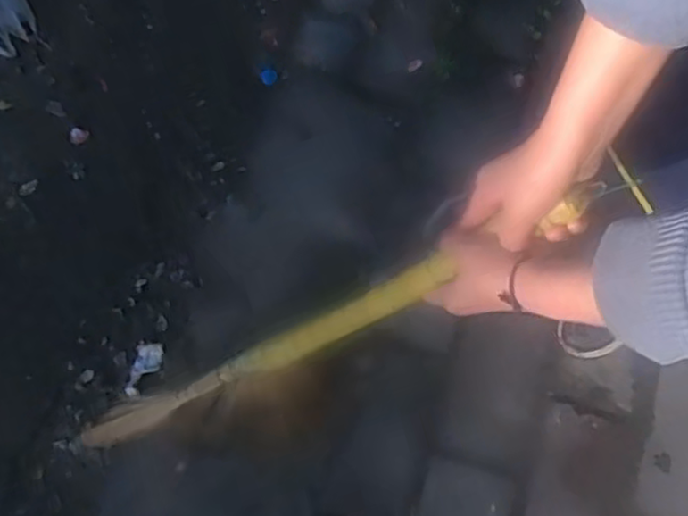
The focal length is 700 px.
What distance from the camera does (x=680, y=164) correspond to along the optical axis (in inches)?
27.70

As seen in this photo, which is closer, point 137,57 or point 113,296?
point 113,296

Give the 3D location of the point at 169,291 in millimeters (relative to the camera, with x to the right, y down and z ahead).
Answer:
(-309, 59, 1280)

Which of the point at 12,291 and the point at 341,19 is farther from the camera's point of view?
the point at 341,19

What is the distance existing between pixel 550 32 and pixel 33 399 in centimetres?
116.1

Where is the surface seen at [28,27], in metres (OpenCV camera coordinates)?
(-0.619, -0.457, 1.429)

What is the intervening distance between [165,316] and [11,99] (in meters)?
0.54

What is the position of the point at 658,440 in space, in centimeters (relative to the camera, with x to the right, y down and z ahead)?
(51.6, 29.9, 110.6)

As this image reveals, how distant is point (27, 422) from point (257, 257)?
471mm

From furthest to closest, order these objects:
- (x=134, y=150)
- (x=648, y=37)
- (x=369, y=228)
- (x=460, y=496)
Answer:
(x=134, y=150) > (x=369, y=228) > (x=460, y=496) > (x=648, y=37)

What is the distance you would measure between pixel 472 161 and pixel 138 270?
2.106 feet

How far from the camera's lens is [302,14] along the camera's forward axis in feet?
4.72

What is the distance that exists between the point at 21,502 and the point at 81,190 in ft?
1.78

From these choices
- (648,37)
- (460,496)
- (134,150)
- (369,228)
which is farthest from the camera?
(134,150)

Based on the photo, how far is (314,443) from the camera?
1153 millimetres

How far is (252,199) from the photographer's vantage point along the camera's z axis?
1313 mm

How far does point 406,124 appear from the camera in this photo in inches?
52.79

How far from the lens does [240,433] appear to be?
1.17 m

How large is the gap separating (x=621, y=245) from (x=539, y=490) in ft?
2.56

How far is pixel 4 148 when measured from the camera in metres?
1.38

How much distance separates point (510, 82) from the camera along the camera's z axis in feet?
4.39

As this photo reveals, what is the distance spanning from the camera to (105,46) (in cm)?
142.7

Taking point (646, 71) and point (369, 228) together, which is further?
point (369, 228)
